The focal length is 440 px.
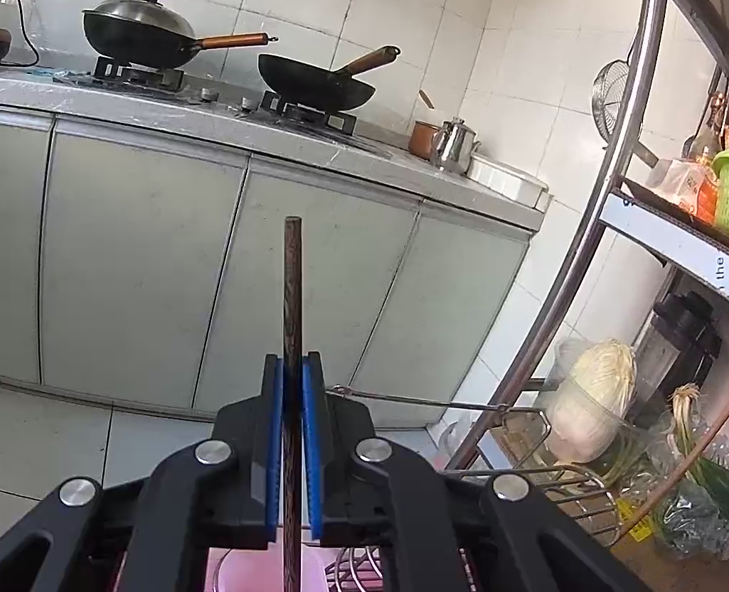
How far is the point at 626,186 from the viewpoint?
503 millimetres

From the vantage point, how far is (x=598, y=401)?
51.9cm

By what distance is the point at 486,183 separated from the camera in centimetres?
117.4

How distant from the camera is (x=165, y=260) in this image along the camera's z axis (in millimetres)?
820

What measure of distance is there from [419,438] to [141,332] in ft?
2.94

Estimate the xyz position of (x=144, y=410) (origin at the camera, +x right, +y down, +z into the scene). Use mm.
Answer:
(-560, 312, 1015)

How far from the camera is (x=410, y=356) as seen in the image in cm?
118.8

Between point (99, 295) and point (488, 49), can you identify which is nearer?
point (99, 295)

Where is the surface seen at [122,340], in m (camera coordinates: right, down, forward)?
(-0.535, 0.109, 0.873)

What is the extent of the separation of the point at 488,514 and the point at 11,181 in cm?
91.9

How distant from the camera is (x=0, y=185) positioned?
61.1 centimetres

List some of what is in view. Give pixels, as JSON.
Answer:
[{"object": "dark brown chopstick", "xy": [292, 288]}]

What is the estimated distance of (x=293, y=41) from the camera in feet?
3.87

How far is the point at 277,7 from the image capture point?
1.11 metres

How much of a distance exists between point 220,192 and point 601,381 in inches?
28.98

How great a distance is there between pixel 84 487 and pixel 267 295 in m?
0.90

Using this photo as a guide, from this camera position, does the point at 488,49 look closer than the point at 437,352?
No

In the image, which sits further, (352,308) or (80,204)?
(352,308)
